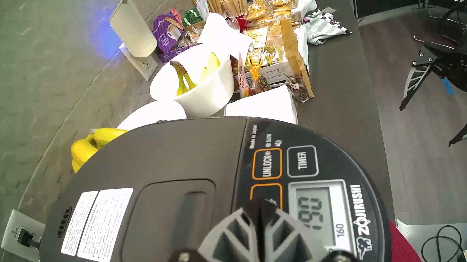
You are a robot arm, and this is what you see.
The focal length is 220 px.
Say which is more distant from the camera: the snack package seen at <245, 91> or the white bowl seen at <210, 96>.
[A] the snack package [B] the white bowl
A
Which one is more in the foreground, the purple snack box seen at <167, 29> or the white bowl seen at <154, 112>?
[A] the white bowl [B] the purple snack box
A
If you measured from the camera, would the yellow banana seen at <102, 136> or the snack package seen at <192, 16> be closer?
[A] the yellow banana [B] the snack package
A
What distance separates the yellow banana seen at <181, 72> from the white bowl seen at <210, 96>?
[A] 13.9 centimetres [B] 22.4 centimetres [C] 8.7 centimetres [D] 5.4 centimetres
C
